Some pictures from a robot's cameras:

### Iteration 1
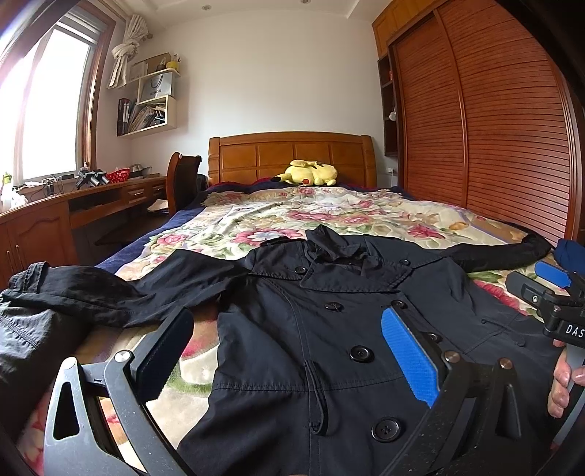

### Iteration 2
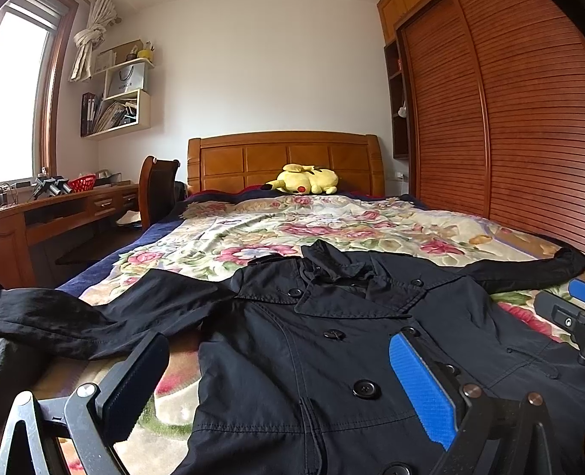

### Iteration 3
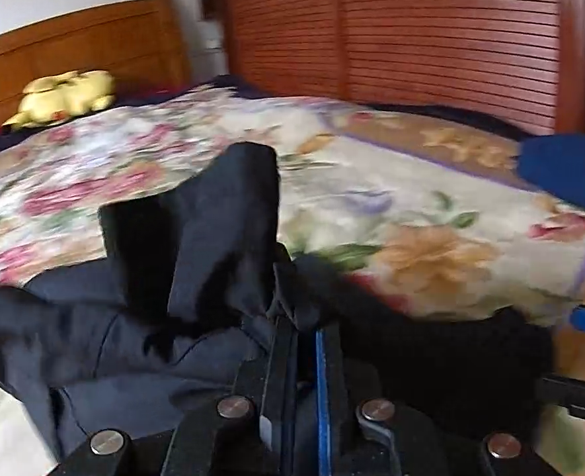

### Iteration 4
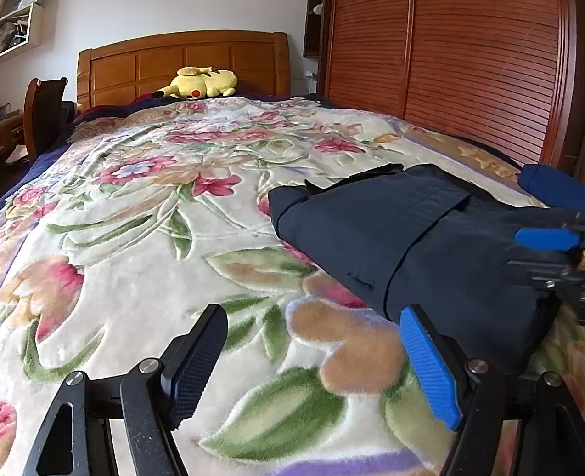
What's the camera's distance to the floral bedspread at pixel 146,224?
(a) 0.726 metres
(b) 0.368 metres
b
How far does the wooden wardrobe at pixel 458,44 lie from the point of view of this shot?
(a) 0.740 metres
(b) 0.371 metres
a
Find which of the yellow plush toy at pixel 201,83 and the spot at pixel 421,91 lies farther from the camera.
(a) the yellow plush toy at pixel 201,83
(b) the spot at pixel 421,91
a
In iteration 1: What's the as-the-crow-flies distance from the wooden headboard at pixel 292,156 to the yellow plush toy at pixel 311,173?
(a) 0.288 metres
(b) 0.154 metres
a
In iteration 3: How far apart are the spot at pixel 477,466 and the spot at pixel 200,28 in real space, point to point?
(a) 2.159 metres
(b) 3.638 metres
a
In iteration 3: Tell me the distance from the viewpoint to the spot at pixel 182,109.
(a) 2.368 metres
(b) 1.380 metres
b
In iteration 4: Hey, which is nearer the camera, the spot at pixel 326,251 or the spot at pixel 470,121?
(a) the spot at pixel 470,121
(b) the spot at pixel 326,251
b
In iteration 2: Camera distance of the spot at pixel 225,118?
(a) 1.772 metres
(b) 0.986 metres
a
